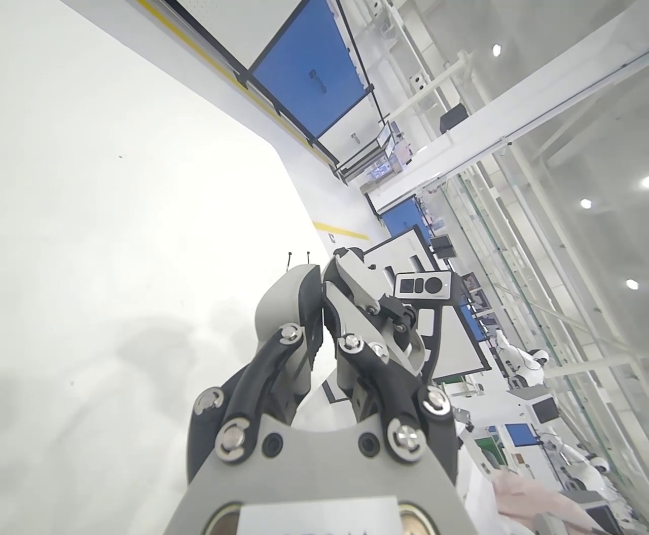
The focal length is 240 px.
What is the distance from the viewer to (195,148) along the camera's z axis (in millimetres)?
356

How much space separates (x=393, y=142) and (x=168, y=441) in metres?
4.169

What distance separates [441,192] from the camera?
4.649 meters

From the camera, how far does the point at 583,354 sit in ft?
12.994

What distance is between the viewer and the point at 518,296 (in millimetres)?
4357

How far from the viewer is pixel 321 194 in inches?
98.78

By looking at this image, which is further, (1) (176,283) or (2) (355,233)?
(2) (355,233)

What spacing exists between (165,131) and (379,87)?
549.8 cm

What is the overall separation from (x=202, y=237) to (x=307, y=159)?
8.556 feet

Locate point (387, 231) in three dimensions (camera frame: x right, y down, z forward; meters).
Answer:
(1.371, -1.052, 4.703)

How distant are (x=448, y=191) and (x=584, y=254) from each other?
96.60 inches

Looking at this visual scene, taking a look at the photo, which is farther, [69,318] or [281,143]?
[281,143]

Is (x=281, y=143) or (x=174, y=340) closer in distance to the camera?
(x=174, y=340)

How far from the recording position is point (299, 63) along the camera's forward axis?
1.938m

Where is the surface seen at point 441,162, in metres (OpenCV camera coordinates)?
(1.893, -1.881, 3.558)

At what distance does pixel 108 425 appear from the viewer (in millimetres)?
158

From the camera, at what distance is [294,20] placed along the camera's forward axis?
163.3cm

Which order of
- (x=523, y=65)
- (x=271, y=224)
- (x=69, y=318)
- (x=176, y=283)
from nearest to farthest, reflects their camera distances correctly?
(x=69, y=318), (x=176, y=283), (x=271, y=224), (x=523, y=65)

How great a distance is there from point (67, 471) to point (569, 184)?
5409mm

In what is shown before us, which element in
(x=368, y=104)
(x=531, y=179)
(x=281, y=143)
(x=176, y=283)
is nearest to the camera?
(x=176, y=283)

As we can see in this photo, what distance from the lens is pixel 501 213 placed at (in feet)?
14.404

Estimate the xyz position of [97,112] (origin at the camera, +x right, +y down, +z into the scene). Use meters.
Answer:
(-0.248, -0.188, 0.245)

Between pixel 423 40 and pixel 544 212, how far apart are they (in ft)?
12.608
